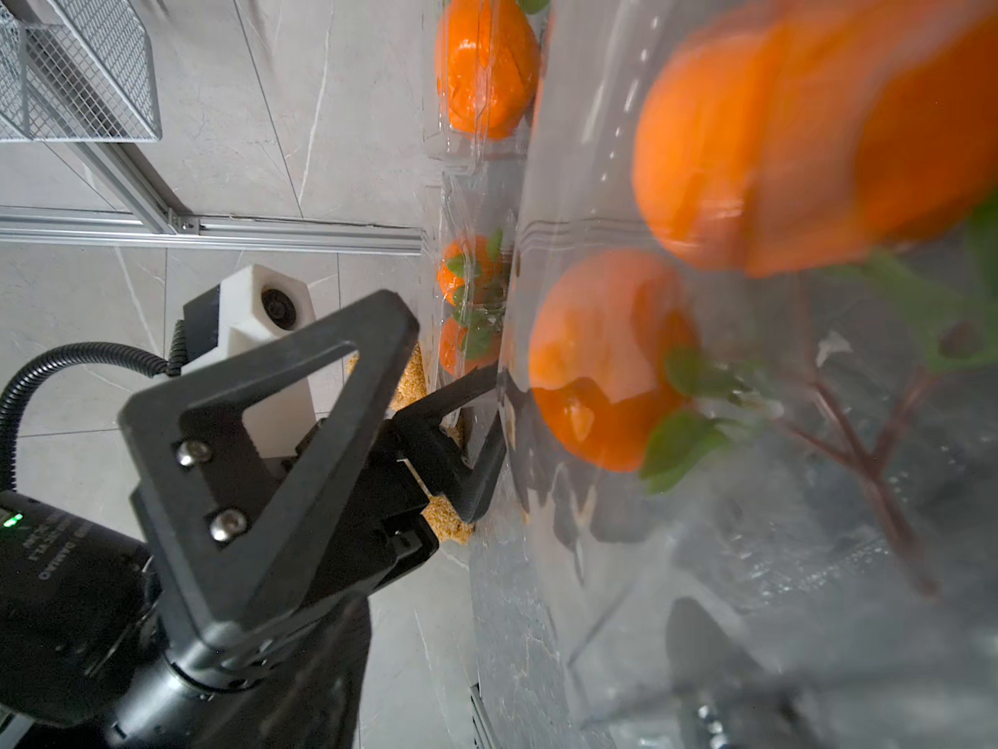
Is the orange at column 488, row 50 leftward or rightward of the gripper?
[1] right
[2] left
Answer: [2] left
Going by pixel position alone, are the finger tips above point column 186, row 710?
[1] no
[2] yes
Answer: [2] yes
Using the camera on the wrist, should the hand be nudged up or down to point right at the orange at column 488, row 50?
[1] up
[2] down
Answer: [1] up
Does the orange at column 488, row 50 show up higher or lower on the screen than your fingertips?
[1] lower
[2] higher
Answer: [2] higher
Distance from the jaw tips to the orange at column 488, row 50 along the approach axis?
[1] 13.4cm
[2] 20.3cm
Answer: [2] 20.3cm
